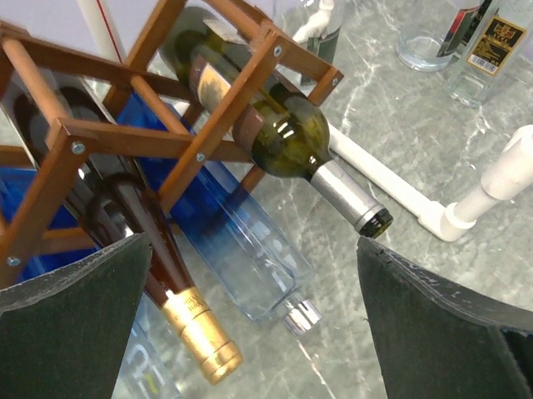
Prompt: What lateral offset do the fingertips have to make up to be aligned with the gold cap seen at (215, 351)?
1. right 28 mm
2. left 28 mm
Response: 2

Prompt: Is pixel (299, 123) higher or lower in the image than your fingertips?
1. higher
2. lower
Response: 1

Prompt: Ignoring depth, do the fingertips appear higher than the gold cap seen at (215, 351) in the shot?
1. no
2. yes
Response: 2

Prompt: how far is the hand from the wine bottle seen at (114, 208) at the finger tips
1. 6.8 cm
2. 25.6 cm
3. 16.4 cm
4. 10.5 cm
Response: 3

